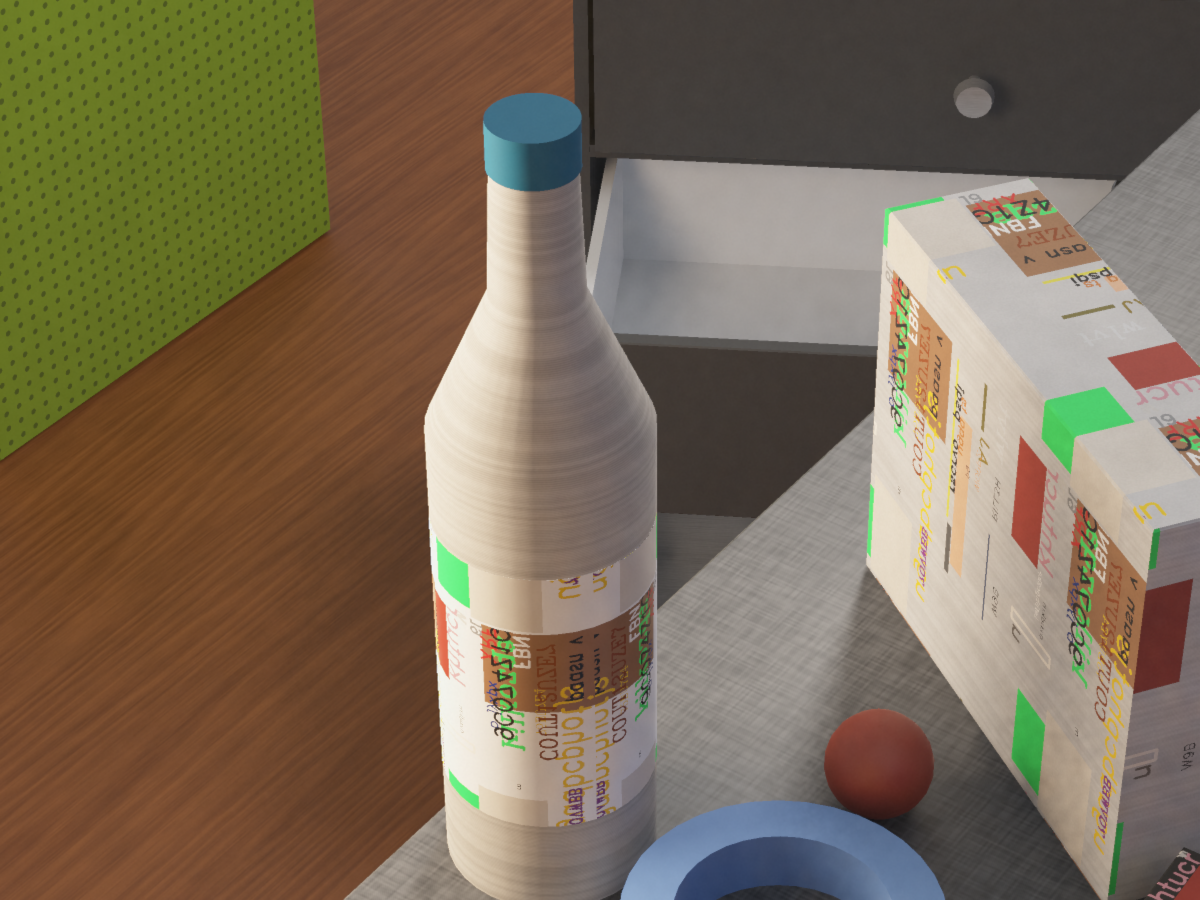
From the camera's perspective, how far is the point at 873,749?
1.107 meters

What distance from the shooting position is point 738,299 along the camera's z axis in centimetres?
230.5

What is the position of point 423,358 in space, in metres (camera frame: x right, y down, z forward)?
(-0.159, -0.082, 2.799)

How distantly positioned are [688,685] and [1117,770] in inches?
7.70

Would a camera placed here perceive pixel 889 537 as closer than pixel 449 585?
No

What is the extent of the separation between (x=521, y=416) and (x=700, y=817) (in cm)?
19.4

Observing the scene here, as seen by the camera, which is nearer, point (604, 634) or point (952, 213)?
point (604, 634)

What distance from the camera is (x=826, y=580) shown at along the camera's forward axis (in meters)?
1.241

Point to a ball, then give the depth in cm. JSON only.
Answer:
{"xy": [879, 764], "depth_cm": 110.6}

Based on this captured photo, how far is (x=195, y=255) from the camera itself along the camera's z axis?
2.804 meters

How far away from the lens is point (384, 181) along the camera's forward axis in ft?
9.968

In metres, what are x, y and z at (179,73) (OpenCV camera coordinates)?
(-0.364, -0.326, 2.694)

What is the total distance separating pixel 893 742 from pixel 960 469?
103 millimetres

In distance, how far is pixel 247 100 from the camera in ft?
9.143

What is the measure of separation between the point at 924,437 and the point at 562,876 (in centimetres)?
21.6

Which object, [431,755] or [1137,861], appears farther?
[431,755]

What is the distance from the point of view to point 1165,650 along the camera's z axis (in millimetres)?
1026

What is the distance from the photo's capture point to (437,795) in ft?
7.690
